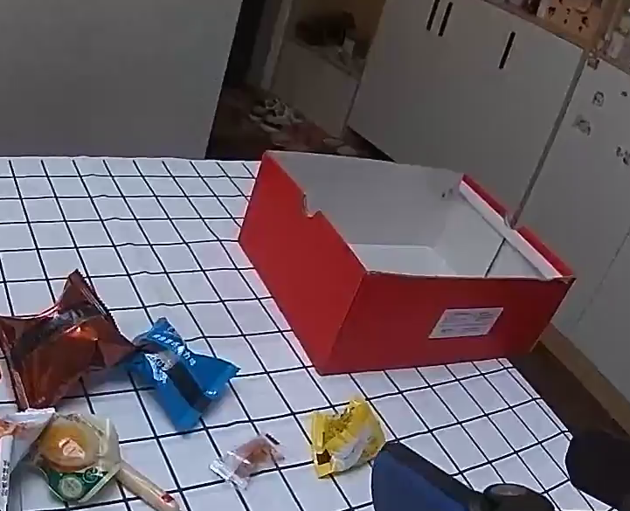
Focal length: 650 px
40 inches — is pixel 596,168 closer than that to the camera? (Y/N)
N

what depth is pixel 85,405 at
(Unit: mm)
423 millimetres

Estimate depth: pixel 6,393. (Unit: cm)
40.4 centimetres

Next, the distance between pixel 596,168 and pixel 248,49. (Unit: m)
1.975 metres

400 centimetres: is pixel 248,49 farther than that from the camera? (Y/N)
N

